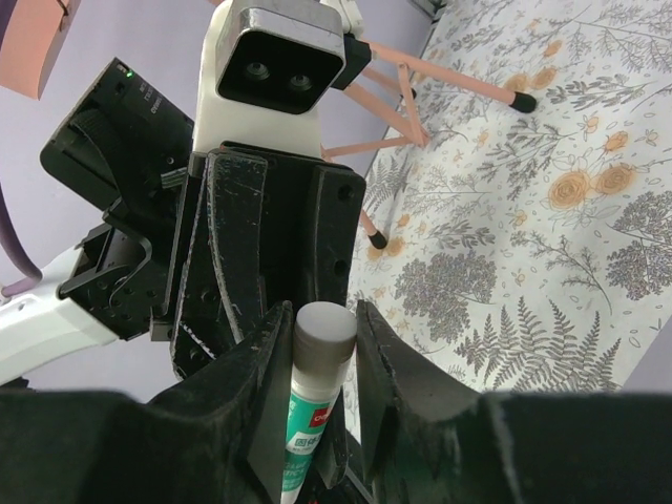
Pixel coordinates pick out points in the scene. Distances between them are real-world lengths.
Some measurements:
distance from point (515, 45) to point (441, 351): 396 millimetres
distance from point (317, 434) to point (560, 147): 417 millimetres
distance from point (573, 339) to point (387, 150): 450 millimetres
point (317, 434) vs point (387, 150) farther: point (387, 150)
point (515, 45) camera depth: 578 millimetres
